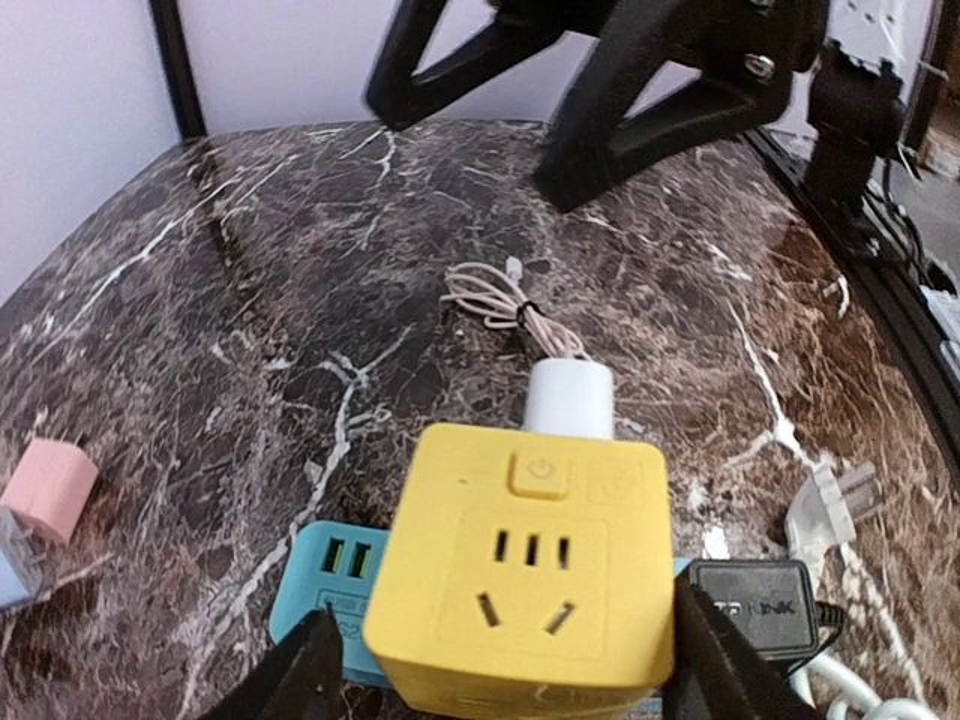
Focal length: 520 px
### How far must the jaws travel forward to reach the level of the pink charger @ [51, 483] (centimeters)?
8 cm along the approach axis.

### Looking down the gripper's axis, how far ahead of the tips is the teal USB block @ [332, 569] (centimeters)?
Close to 5 cm.

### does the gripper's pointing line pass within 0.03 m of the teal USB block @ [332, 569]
no

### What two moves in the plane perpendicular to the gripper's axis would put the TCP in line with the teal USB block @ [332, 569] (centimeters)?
It's 5 cm to the left and 4 cm down.

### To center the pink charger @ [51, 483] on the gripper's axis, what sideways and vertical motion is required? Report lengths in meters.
To center the pink charger @ [51, 483] on the tool axis, the gripper moves 0.20 m to the left and 0.04 m down.

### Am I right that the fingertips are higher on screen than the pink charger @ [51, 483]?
No.

